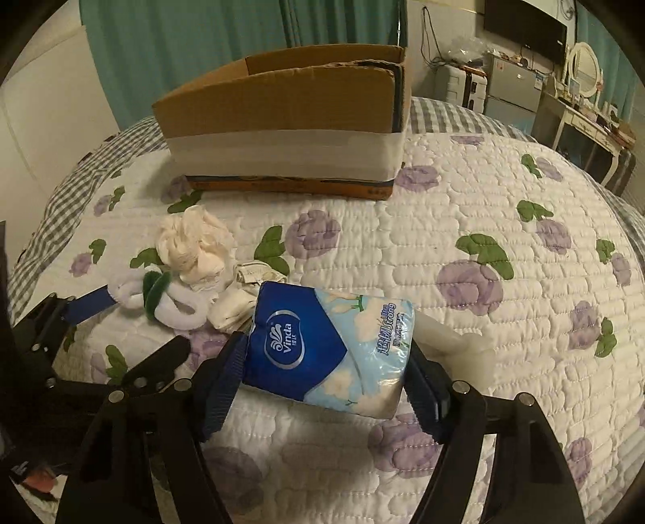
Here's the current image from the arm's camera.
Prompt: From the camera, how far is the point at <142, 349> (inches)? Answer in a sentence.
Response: From the lens, the point at <142, 349> is about 6 in away.

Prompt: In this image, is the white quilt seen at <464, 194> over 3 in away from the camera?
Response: yes

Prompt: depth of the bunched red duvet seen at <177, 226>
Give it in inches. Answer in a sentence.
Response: I can't find the bunched red duvet in this picture.

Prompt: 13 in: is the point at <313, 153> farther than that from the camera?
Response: no

